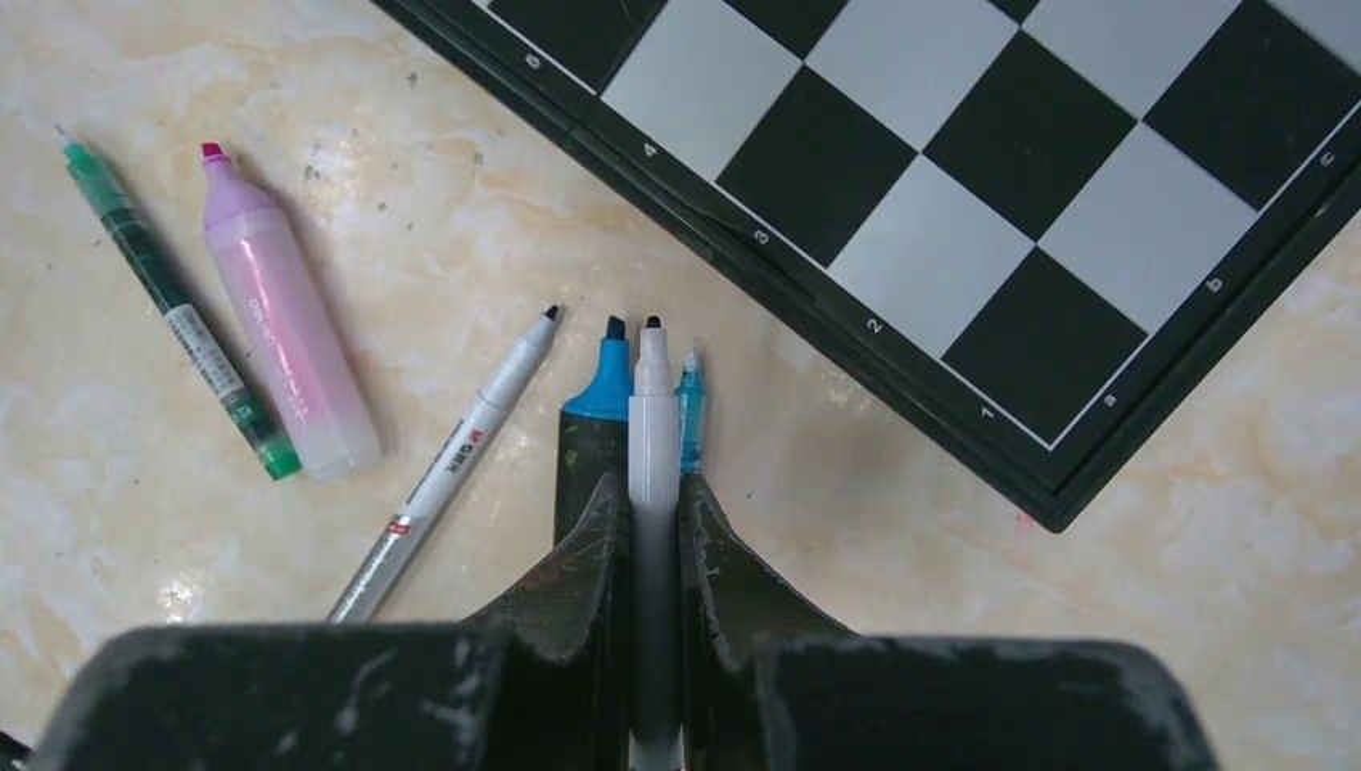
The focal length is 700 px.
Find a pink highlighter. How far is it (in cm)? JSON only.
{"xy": [272, 289], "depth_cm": 19.5}
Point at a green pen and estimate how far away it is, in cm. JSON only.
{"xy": [111, 201], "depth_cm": 20.4}
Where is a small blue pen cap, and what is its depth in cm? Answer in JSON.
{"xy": [602, 402], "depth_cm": 18.7}
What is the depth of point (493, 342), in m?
0.20
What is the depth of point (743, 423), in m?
0.20
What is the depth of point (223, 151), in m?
0.20
